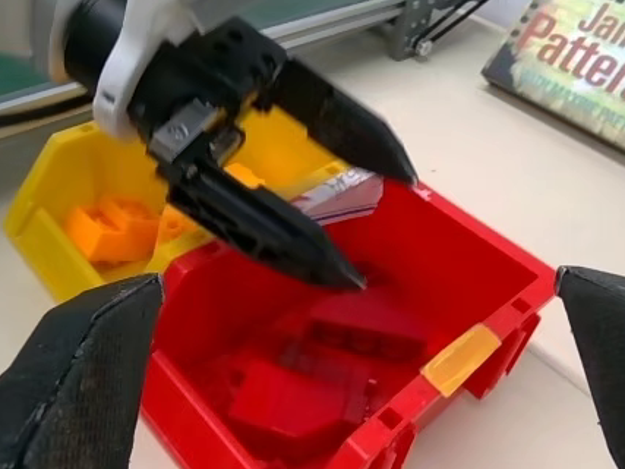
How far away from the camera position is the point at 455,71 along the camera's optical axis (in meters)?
0.593

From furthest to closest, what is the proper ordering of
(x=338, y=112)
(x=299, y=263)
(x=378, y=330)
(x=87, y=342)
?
(x=378, y=330) → (x=338, y=112) → (x=299, y=263) → (x=87, y=342)

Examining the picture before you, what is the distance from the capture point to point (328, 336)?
11.52 inches

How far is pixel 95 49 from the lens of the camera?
213 millimetres

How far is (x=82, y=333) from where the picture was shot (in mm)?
72

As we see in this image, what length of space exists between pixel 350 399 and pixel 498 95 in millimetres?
405

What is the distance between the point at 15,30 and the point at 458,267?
0.225 meters

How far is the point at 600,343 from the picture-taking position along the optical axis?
90 mm

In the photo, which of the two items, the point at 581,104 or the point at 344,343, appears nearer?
the point at 344,343

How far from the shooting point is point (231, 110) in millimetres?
208

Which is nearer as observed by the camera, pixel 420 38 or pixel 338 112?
pixel 338 112

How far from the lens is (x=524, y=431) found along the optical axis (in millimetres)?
295

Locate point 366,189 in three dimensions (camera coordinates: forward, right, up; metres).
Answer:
(0.306, 0.028, 0.023)

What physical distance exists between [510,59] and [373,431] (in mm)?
452

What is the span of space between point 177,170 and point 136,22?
4.8cm

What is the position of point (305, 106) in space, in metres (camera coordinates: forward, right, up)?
(0.248, -0.003, 0.055)

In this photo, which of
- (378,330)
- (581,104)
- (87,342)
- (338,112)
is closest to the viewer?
(87,342)

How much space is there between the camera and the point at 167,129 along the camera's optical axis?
19.6cm

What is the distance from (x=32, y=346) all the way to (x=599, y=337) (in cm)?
8.2

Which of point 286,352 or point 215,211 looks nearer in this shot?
point 215,211

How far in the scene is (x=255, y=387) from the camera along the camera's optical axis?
0.255m

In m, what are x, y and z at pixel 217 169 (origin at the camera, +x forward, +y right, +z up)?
(0.201, -0.033, 0.023)

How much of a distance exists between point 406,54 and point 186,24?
0.448 metres
